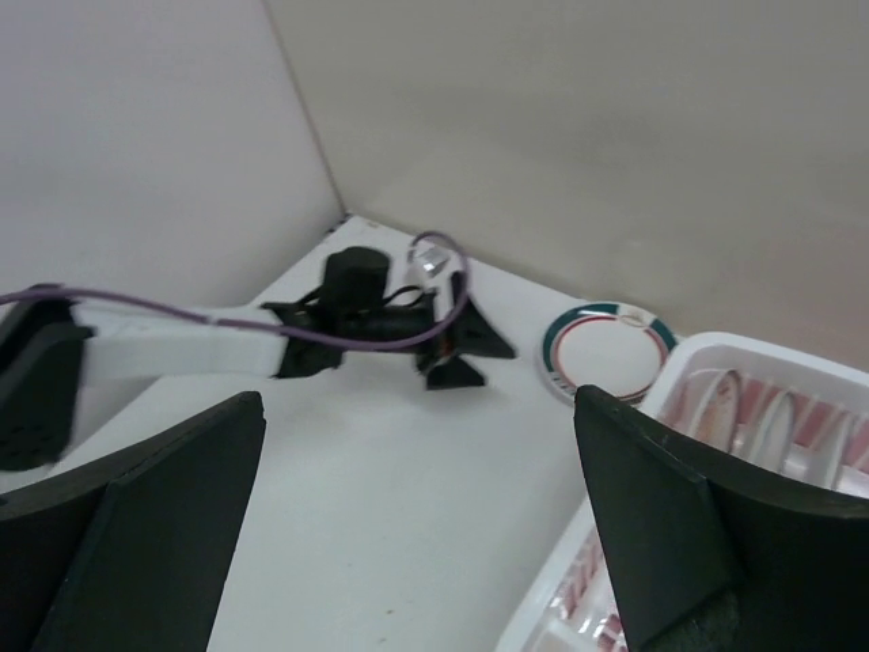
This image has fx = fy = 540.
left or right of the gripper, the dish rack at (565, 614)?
Right.
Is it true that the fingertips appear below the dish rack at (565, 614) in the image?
No.
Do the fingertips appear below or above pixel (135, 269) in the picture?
Below.
